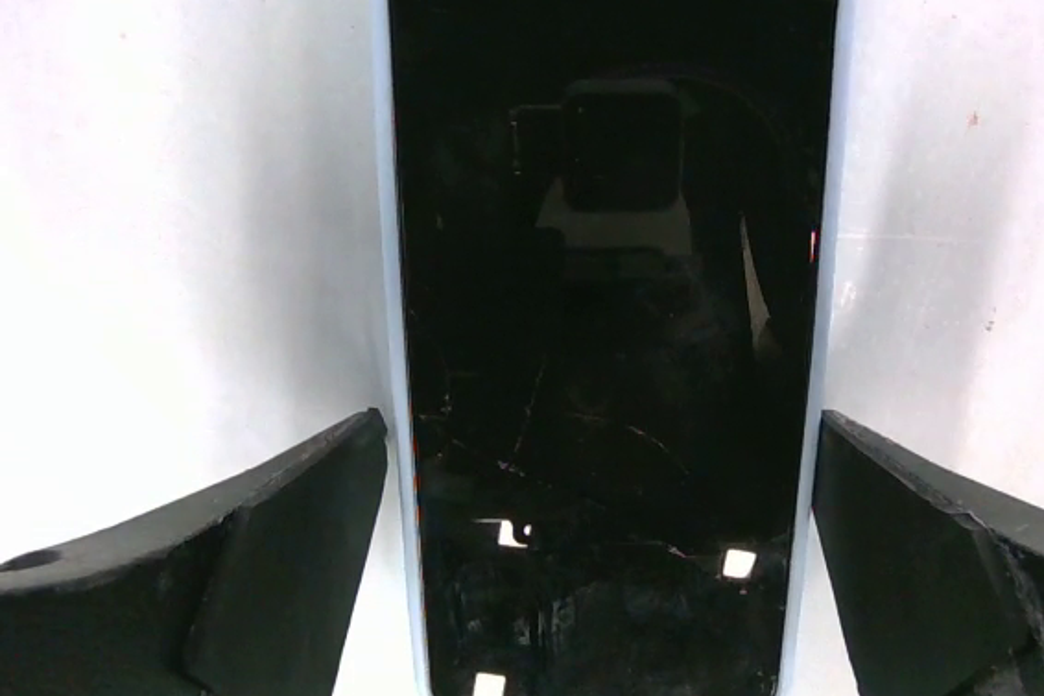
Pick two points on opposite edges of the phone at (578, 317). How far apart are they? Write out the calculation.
Physical size ≈ 8.1 cm
Endpoints: (390, 314), (827, 321)
Size in the image = √((827 − 390)² + (321 − 314)²) = 437 px
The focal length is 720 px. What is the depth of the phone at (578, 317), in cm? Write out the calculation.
Depth = focal length × physical size ÷ size in the image = 720 × 8.1 ÷ 437 = 13.3 cm
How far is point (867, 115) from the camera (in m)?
0.131
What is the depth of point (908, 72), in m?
0.130
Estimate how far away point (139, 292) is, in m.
0.141
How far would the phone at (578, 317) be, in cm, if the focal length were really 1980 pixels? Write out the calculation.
Depth = focal length × physical size ÷ size in the image = 1980 × 8.1 ÷ 437 = 36.7 cm
